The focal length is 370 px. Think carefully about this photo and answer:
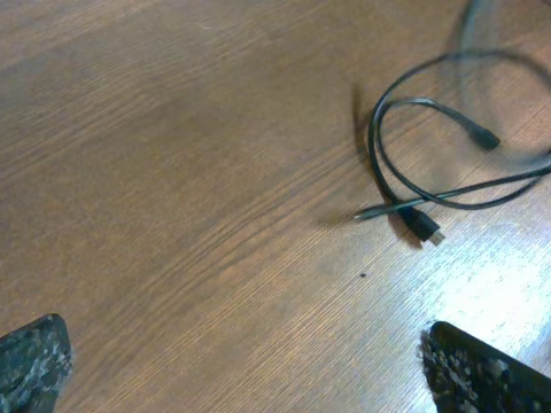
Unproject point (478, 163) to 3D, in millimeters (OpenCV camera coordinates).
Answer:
(213, -45, 404)

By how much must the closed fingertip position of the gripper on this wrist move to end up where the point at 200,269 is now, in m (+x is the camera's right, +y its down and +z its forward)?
(-0.055, 0.017, 0.203)

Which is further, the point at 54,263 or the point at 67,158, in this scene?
the point at 67,158

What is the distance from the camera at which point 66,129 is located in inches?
12.41

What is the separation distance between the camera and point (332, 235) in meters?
0.335

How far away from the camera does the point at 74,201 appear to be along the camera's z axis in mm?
295

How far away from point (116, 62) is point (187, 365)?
0.929 feet

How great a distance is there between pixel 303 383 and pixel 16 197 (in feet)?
0.885

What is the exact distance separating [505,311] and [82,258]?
0.369 metres

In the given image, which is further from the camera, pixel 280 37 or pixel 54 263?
pixel 280 37

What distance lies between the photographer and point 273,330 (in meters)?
0.294

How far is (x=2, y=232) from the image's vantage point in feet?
0.899

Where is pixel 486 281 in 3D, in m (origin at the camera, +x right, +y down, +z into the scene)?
(0.194, 0.070, 0.354)

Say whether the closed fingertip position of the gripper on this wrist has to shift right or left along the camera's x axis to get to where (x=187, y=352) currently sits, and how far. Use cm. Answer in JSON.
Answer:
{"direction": "left", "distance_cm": 5.9}

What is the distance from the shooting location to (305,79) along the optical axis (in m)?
0.394

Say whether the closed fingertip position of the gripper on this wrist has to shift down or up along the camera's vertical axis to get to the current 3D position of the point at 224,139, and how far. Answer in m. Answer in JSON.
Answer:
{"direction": "up", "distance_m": 0.097}

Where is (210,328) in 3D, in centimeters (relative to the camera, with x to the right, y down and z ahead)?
(-5.0, 9.4, 28.4)

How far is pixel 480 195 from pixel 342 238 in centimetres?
16.2

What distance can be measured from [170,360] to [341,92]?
305 millimetres

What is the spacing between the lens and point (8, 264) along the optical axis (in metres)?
0.267

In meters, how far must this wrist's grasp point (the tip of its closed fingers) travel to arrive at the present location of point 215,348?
0.203

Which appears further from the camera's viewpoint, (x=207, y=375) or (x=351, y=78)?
(x=351, y=78)

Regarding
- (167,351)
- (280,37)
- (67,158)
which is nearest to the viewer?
(167,351)

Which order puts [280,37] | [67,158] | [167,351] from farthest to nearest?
[280,37]
[67,158]
[167,351]

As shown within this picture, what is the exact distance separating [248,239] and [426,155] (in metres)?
0.209

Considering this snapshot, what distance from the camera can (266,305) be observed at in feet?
0.985

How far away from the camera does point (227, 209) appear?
12.69 inches
